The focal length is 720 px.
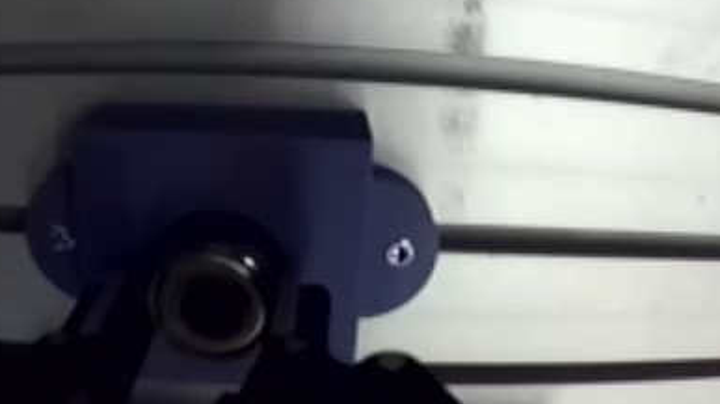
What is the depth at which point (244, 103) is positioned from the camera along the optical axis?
189 millimetres

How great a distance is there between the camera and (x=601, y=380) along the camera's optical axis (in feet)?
0.78

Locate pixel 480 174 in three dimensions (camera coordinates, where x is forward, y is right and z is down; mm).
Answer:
(201, 34, -8)

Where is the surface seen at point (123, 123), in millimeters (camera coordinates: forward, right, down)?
(171, -59, -20)

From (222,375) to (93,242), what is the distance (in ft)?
0.17

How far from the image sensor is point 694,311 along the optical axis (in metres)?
0.23

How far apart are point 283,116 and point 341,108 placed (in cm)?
1.7

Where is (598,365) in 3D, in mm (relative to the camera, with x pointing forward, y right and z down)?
(239, 85, 58)

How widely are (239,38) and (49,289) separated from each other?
0.10m

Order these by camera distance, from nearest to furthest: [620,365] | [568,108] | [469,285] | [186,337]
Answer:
[186,337] < [568,108] < [469,285] < [620,365]

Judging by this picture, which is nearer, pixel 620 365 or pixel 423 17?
pixel 423 17

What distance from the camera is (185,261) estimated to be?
0.17 metres

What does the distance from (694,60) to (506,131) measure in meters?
0.06

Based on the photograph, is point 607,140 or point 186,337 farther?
point 607,140

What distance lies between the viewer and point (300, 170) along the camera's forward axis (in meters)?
0.17

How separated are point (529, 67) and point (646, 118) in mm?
39

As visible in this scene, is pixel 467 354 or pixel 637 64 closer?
pixel 637 64

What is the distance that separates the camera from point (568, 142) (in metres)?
0.20

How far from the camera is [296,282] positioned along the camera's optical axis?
176 millimetres

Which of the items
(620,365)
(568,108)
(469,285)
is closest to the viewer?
(568,108)

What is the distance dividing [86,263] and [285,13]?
84 mm

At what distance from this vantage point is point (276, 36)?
0.598ft

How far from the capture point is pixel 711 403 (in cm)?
24.5
